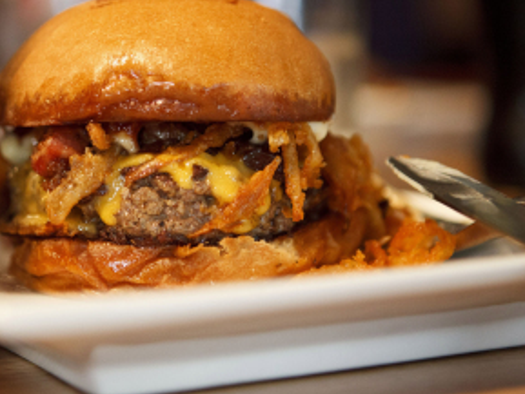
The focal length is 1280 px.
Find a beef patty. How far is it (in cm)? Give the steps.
Pixel: (184, 213)
Opposite edges: (84, 215), (324, 209)
Apparent size = √((324 - 84)² + (215 - 209)²) = 240 px
Physical size ≈ 7.4 cm
Distance = focal length · physical size / apparent size = 1280 · 7.4 / 240 = 39.5 cm
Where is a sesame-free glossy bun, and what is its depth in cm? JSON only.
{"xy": [166, 64], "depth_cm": 38.3}
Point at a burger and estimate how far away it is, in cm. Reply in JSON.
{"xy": [184, 151], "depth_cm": 39.6}
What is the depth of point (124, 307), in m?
0.30
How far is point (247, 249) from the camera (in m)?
0.39
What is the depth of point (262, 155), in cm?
39.8
